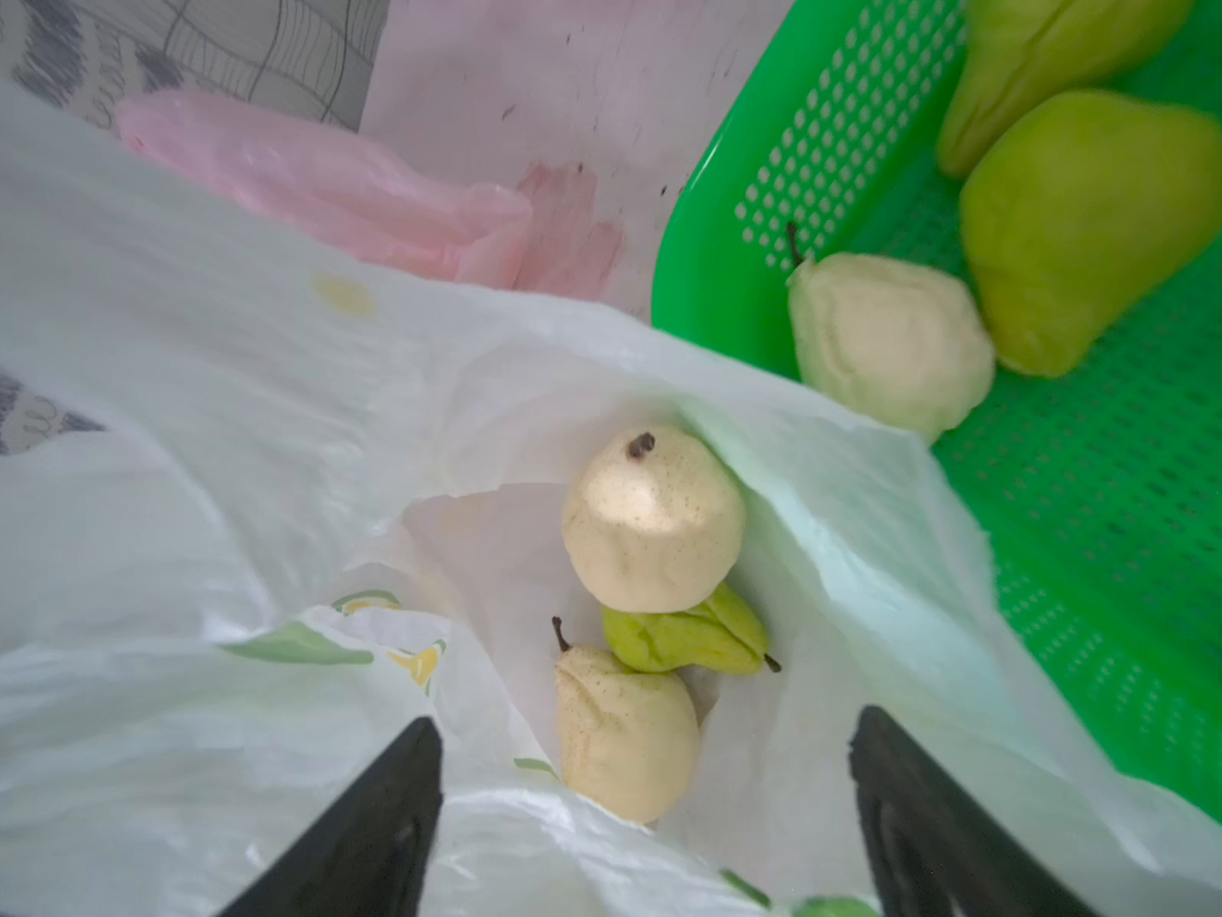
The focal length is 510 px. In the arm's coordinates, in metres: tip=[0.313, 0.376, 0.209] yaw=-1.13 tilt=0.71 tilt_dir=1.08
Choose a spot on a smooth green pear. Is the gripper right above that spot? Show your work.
Smooth green pear: at (1091, 229)
Where the gripper would land: (814, 588)
Error right in the picture ≈ 0.099 m
Error up in the picture ≈ 0.123 m
Picture right, in the arm's axes = (cos(yaw), sin(yaw)) = (cos(-1.13), sin(-1.13)) = (0.427, -0.904)
Picture up, in the arm's axes = (-sin(yaw), cos(yaw)) = (0.904, 0.427)
Move = error right * picture right + error up * picture up = 0.099 * (0.427, -0.904) + 0.123 * (0.904, 0.427) = (0.153, -0.037) m
New position = tip + move = (0.313, 0.376) + (0.153, -0.037) = (0.466, 0.339) m
Distance to move = sqrt(0.153^2 + (-0.037)^2) = 0.157 m
Lined up (within 0.02 m)? 0.157 >= 0.02, so no
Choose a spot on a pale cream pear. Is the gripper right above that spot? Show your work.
Pale cream pear: at (653, 515)
Where the gripper would land: (814, 588)
Error right in the picture ≈ -0.040 m
Error up in the picture ≈ 0.037 m
Picture right, in the arm's axes = (cos(yaw), sin(yaw)) = (cos(-1.13), sin(-1.13)) = (0.427, -0.904)
Picture up, in the arm's axes = (-sin(yaw), cos(yaw)) = (0.904, 0.427)
Move = error right * picture right + error up * picture up = -0.040 * (0.427, -0.904) + 0.037 * (0.904, 0.427) = (0.016, 0.052) m
New position = tip + move = (0.313, 0.376) + (0.016, 0.052) = (0.329, 0.428) m
Distance to move = sqrt(0.016^2 + 0.052^2) = 0.054 m
Lined up (within 0.02 m)? 0.054 >= 0.02, so no
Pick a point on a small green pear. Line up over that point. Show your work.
Small green pear: at (684, 639)
Where the gripper would land: (814, 588)
Error right in the picture ≈ -0.054 m
Error up in the picture ≈ -0.020 m
Picture right, in the arm's axes = (cos(yaw), sin(yaw)) = (cos(-1.13), sin(-1.13)) = (0.427, -0.904)
Picture up, in the arm's axes = (-sin(yaw), cos(yaw)) = (0.904, 0.427)
Move = error right * picture right + error up * picture up = -0.054 * (0.427, -0.904) + (-0.020) * (0.904, 0.427) = (-0.041, 0.040) m
New position = tip + move = (0.313, 0.376) + (-0.041, 0.040) = (0.272, 0.416) m
Distance to move = sqrt((-0.041)^2 + 0.040^2) = 0.057 m
Lined up already (within 0.02 m)? 0.057 >= 0.02, so no
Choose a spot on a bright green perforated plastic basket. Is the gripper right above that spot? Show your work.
Bright green perforated plastic basket: at (1185, 557)
Where the gripper would land: (814, 588)
Error right in the picture ≈ 0.139 m
Error up in the picture ≈ 0.022 m
Picture right, in the arm's axes = (cos(yaw), sin(yaw)) = (cos(-1.13), sin(-1.13)) = (0.427, -0.904)
Picture up, in the arm's axes = (-sin(yaw), cos(yaw)) = (0.904, 0.427)
Move = error right * picture right + error up * picture up = 0.139 * (0.427, -0.904) + 0.022 * (0.904, 0.427) = (0.079, -0.116) m
New position = tip + move = (0.313, 0.376) + (0.079, -0.116) = (0.392, 0.260) m
Distance to move = sqrt(0.079^2 + (-0.116)^2) = 0.140 m
Lined up (within 0.02 m)? 0.140 >= 0.02, so no
